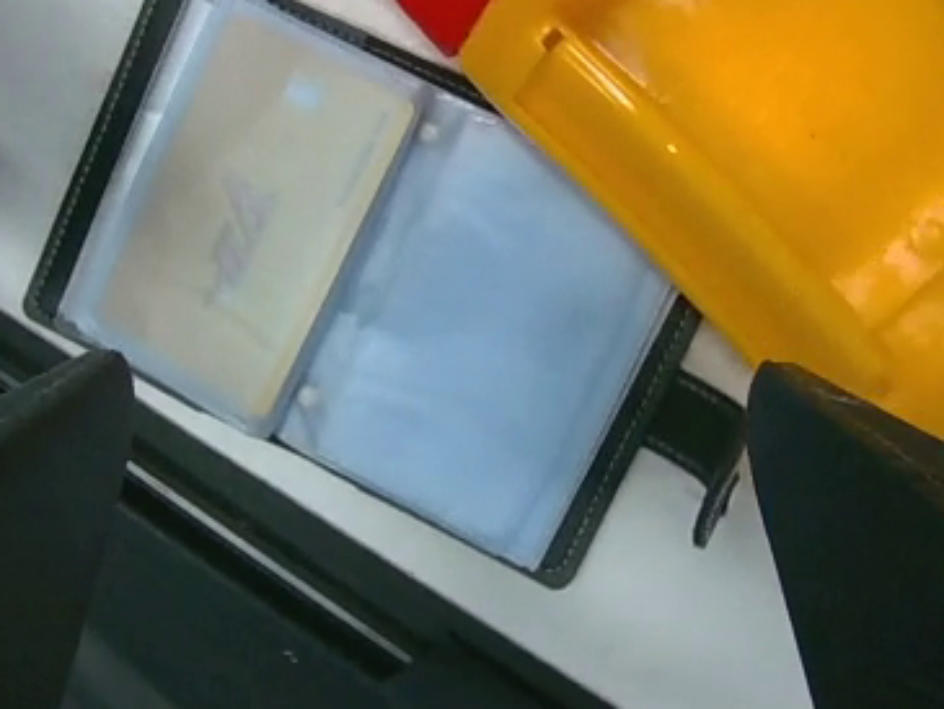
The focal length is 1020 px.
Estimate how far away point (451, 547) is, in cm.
25.6
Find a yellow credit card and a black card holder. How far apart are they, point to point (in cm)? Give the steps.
Yellow credit card: at (275, 159), depth ≈ 24.7 cm
Black card holder: at (665, 415), depth ≈ 23.9 cm
Gap in the image plane ≈ 11.1 cm
Depth gap = 24.7 - 23.9 = 0.8 cm
Straight-line distance = √(gap in the image plane² + depth gap²) = √(11.1² + 0.8²) = 11.1 cm
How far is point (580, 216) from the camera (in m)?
0.24
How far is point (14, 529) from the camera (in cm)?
10.8
